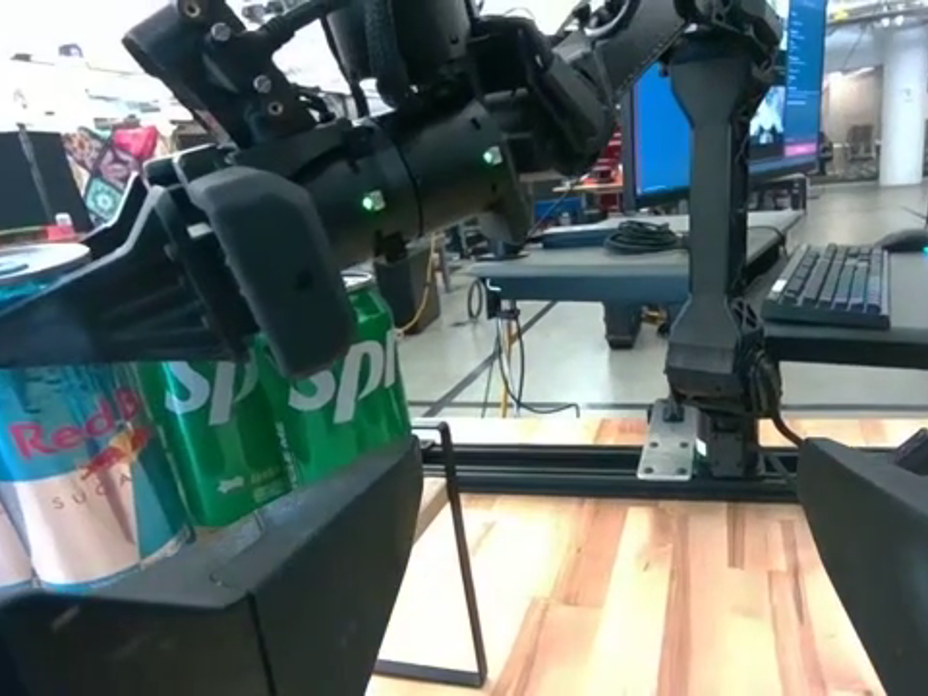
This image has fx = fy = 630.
Is the blue-and-silver can at (37, 455) found to the left or right of the green soda can at (289, 418) in this wrist-cam image?
[A] right
[B] left
B
Does forward motion of 250 millimetres put the gripper's fingertips on the near side of the point level with the green soda can at (289, 418)?
[A] No
[B] Yes
A
